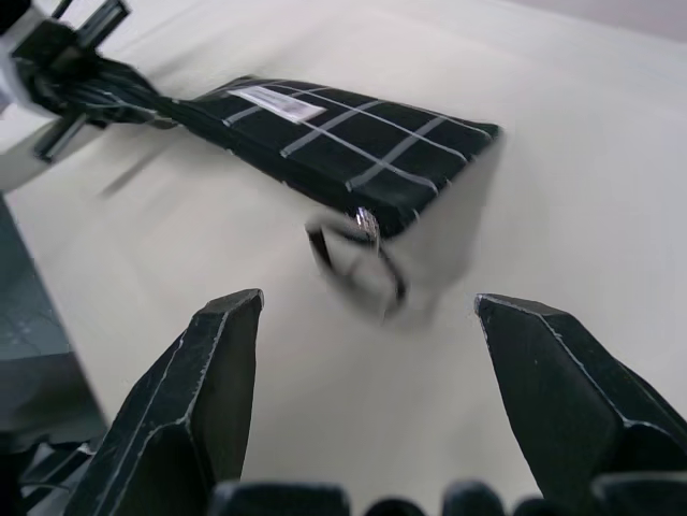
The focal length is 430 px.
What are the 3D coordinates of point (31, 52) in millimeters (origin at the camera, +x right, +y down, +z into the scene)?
(-187, -125, 255)

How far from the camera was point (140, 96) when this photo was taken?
265mm

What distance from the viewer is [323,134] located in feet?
0.752

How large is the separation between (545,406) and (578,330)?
14 mm

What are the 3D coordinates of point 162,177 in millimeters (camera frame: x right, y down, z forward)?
(-120, -54, 288)

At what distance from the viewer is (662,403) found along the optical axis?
0.198 ft

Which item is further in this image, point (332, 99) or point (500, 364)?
point (332, 99)

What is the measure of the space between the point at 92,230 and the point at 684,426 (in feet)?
1.000

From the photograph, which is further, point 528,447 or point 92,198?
point 92,198

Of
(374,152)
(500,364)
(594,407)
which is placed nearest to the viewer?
(594,407)

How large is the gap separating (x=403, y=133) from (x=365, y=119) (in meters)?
0.026

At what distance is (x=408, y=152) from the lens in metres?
0.219

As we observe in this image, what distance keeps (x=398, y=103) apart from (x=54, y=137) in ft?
0.725

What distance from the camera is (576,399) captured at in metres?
0.065

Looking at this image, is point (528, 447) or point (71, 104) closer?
point (528, 447)

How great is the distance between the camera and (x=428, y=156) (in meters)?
0.217

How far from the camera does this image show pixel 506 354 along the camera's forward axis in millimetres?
88

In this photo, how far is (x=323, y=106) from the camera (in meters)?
0.259

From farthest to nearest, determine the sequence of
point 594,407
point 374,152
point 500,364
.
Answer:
point 374,152, point 500,364, point 594,407

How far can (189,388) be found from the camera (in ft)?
0.202

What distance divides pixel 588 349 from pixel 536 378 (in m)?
0.011

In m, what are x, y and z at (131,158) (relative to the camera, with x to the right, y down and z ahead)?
(-0.150, -0.072, 0.306)

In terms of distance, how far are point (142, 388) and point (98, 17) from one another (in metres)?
0.300
